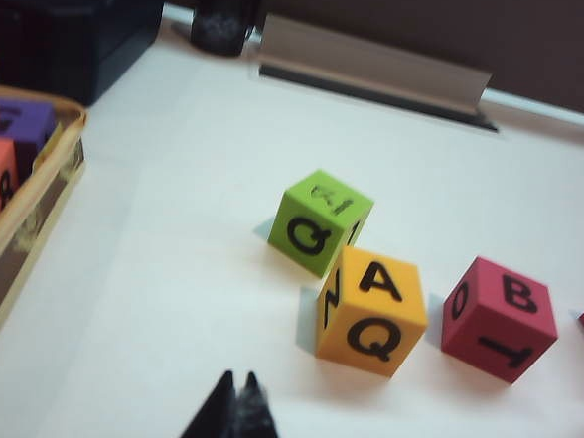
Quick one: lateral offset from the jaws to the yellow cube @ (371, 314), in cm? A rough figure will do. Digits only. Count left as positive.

-6

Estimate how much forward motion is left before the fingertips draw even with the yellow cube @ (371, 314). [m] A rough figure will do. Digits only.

0.13

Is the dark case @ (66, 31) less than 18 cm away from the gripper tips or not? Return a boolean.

false

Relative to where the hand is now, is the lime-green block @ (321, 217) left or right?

right

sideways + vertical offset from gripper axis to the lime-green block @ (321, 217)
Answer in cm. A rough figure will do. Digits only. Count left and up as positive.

(-3, -8)

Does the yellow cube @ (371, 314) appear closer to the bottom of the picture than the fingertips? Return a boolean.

false

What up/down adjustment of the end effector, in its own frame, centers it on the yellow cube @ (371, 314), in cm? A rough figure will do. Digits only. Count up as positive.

-9

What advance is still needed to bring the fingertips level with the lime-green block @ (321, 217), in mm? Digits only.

204

